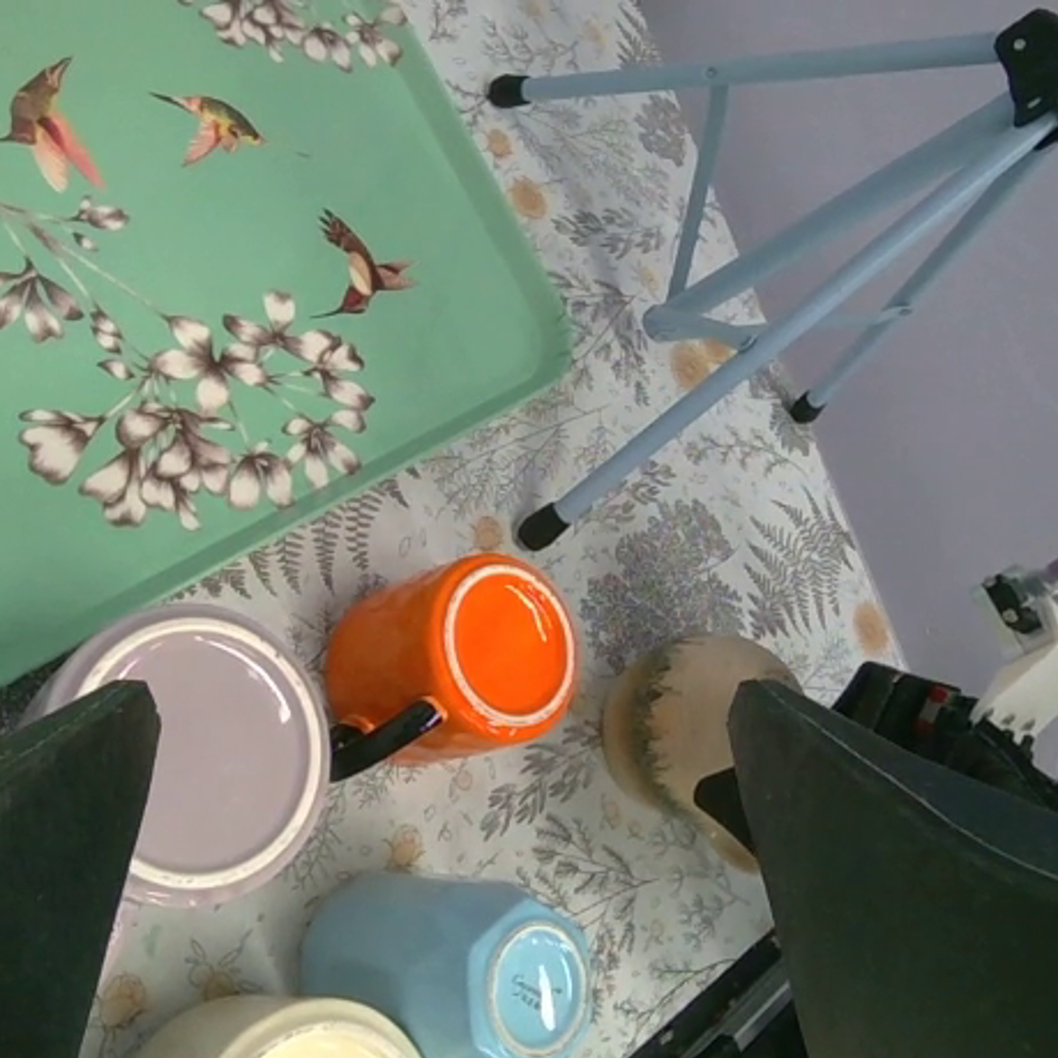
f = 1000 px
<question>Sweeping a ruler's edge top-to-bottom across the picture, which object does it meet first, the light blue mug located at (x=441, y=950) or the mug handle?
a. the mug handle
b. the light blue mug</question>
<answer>a</answer>
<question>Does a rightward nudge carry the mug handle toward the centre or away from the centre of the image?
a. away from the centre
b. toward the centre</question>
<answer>b</answer>
